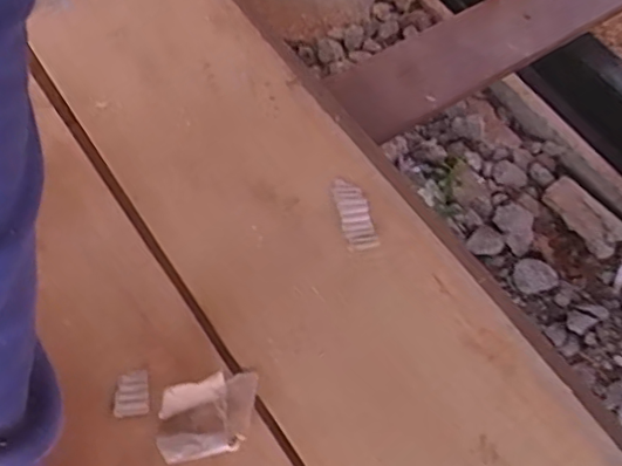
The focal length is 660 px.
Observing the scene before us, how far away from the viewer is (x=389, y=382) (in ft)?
1.56

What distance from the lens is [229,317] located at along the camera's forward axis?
1.603 feet

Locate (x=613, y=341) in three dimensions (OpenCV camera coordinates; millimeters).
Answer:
(667, 240, 1486)

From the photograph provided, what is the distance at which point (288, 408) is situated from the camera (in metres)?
0.46

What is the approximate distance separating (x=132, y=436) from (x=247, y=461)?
0.263 ft

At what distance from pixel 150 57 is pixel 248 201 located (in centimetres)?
18.4

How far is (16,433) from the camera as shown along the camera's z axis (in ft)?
0.94

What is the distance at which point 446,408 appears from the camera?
47.3 cm

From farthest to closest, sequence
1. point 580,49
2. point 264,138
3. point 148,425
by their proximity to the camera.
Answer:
point 580,49 → point 264,138 → point 148,425

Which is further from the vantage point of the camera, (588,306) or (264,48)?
(588,306)

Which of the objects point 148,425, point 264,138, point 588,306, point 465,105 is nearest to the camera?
point 148,425

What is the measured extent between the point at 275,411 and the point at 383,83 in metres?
0.40

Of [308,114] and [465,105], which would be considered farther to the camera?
[465,105]

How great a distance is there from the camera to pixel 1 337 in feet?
0.89

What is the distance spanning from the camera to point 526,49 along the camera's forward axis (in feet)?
2.34

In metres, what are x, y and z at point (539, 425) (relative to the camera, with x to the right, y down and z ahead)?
(0.162, 0.137, 0.473)

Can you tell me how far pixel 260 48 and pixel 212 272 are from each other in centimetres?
23.6

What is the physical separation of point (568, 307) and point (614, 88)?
0.83 metres

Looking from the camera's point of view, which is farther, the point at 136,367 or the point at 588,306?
the point at 588,306

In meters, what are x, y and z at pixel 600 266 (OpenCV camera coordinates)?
(0.678, 0.078, 1.574)

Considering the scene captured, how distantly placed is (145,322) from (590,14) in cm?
60.4

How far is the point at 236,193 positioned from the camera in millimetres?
533

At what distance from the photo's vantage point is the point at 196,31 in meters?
0.62
